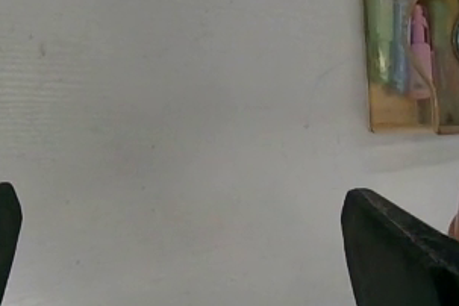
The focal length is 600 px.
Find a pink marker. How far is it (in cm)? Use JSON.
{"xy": [420, 28], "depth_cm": 53.0}
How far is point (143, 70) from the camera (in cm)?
36.5
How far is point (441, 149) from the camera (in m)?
0.579
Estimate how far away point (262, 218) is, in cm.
42.5
